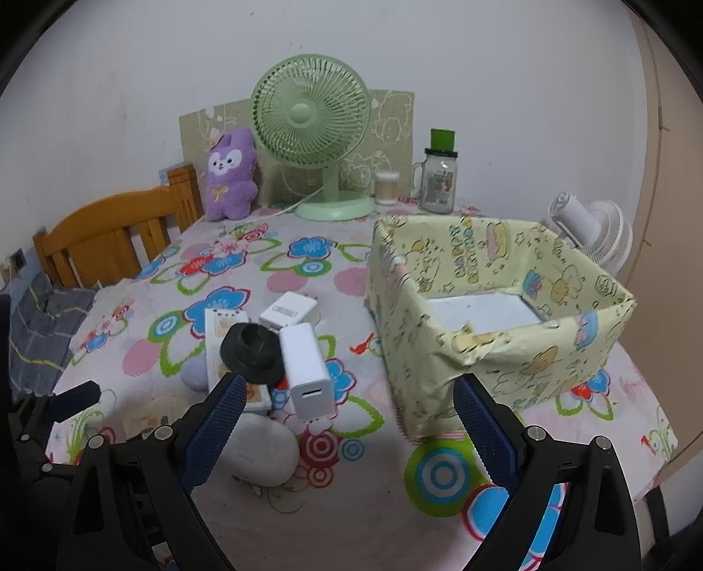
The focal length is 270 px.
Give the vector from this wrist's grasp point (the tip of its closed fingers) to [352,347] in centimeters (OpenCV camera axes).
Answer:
(0.2, 0.5, 11.1)

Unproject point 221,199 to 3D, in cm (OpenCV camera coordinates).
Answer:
(-28.5, -22.7, 52.4)

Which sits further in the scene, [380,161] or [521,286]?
[380,161]

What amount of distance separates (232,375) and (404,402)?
104 mm

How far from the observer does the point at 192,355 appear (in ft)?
0.754

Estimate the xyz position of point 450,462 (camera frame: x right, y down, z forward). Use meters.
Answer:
(0.067, 0.107, 0.148)

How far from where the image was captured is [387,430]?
17.3 centimetres

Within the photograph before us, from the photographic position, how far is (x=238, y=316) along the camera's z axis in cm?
24.8

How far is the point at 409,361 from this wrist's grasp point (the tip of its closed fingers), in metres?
0.034

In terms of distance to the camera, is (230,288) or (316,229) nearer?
(230,288)

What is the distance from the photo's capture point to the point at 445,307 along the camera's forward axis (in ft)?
0.868

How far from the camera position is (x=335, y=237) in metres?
0.438

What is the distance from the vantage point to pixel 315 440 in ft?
0.552

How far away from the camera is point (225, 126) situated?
0.517 metres

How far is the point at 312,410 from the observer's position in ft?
0.575

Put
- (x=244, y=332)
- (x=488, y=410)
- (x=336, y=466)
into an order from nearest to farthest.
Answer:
(x=488, y=410), (x=336, y=466), (x=244, y=332)

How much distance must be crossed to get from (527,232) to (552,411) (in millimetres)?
188

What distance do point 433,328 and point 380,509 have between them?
0.377 feet

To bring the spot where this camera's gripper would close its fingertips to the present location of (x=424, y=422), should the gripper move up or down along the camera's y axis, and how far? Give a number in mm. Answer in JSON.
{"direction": "down", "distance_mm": 34}

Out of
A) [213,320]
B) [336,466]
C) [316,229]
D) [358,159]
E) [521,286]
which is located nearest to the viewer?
[336,466]

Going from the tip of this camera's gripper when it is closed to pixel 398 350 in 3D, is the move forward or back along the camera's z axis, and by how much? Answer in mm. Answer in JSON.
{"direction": "forward", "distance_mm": 34}

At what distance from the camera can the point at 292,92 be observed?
0.336 m

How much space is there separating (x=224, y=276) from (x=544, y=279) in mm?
401

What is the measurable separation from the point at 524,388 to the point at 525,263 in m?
0.186

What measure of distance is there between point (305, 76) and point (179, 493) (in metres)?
0.495

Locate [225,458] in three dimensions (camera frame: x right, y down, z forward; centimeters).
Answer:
(-7.8, 9.9, 13.7)

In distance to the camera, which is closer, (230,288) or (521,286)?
(521,286)
